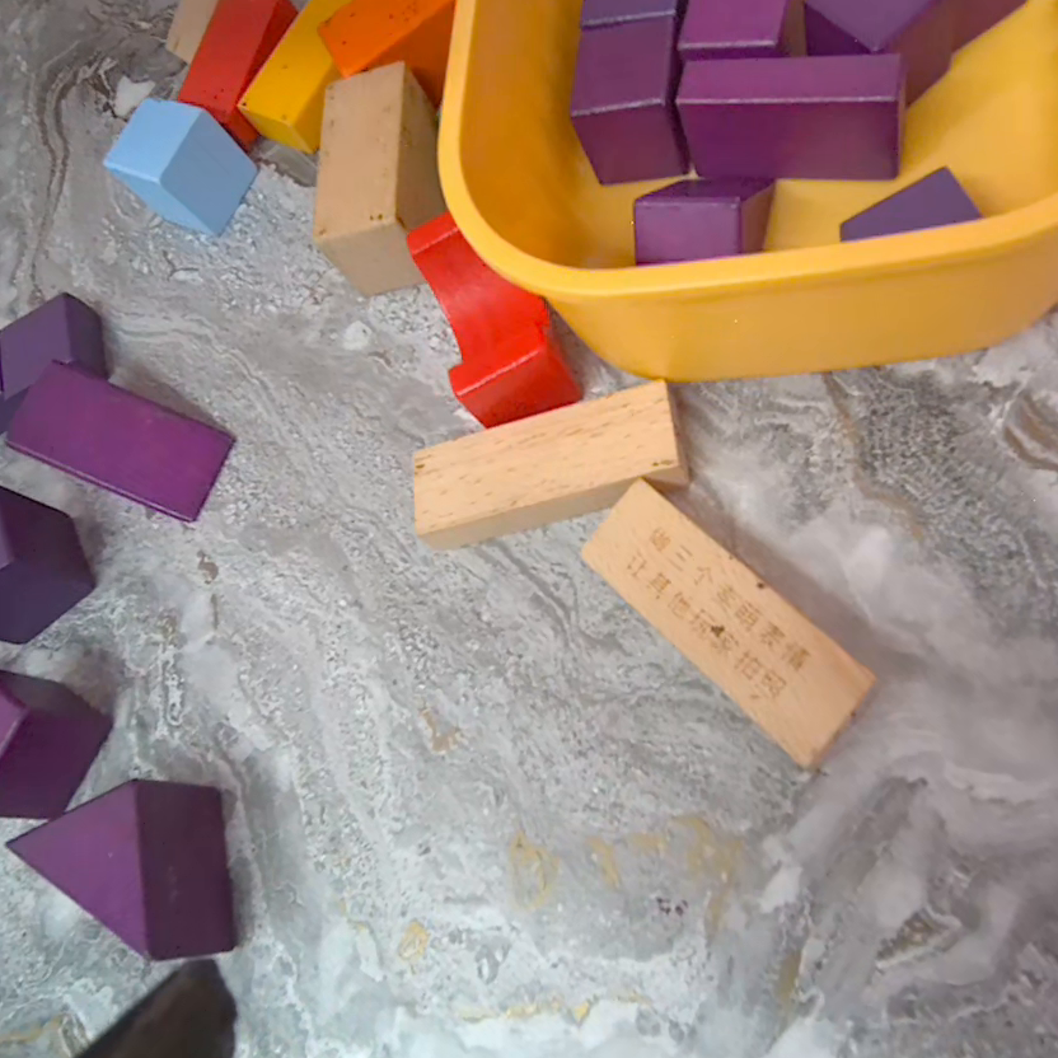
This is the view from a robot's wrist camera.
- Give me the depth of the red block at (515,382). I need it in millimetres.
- 230mm.
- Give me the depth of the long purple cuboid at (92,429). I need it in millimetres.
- 273mm.
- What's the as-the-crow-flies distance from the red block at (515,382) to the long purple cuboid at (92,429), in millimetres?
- About 148mm, straight-line.
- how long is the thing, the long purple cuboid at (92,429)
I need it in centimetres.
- 6.5cm, roughly.
